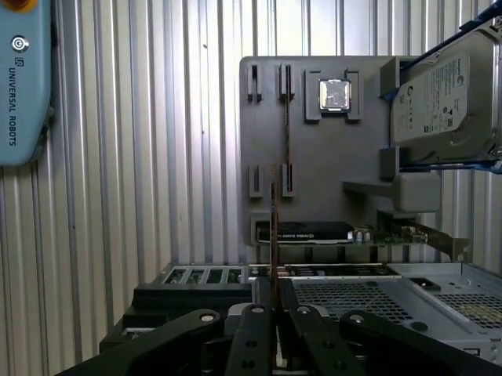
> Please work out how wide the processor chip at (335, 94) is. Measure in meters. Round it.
Just about 0.03 meters.
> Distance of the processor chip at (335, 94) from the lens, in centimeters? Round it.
It's 34 centimeters away.
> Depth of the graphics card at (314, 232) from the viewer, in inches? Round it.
The depth is 11 inches.
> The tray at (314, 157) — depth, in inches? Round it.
The tray at (314, 157) sits about 14 inches away.
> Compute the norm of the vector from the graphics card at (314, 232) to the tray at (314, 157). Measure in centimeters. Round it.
approx 10 centimeters
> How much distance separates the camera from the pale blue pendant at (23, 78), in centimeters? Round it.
Looks like 31 centimeters.
